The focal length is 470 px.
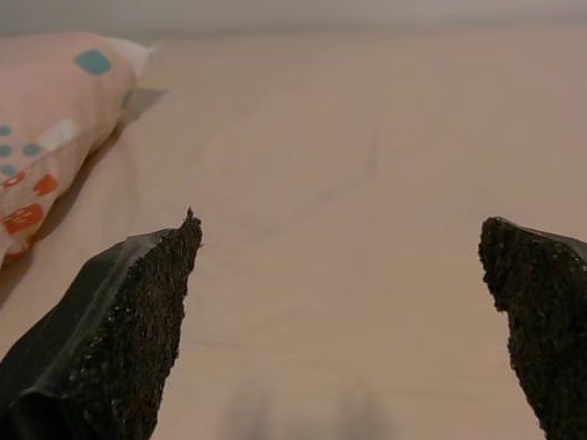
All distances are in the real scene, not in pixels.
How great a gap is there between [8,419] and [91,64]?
2.016 ft

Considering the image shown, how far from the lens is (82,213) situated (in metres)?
0.565

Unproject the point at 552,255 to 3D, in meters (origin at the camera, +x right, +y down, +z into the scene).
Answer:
(0.045, 0.006, 0.081)

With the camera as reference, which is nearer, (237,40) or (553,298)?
(553,298)

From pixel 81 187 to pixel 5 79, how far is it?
5.87 inches

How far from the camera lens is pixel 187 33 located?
0.877 meters

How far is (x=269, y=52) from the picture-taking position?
80.5cm

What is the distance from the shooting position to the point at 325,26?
0.833 m

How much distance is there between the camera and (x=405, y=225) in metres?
0.490

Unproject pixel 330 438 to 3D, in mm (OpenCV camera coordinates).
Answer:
(27, 163, 357)

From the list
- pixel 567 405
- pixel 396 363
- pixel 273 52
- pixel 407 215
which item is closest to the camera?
pixel 567 405

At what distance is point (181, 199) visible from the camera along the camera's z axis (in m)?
0.564

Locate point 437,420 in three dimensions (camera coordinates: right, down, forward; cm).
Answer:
(10.7, 14.9, 35.4)

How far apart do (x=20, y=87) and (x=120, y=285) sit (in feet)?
1.801

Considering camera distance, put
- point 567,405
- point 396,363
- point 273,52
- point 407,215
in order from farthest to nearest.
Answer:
point 273,52
point 407,215
point 396,363
point 567,405

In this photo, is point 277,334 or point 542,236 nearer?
point 542,236

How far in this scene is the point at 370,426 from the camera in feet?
1.177

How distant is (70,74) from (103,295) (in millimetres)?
578

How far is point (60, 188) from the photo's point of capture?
1.758ft

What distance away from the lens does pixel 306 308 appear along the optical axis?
0.437 meters

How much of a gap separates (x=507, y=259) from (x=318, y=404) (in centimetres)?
31.0

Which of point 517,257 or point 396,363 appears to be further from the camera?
point 396,363

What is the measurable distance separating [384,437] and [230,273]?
20.9 centimetres
